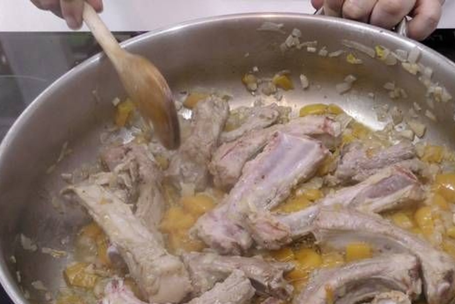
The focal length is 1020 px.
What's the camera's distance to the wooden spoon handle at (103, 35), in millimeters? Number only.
721

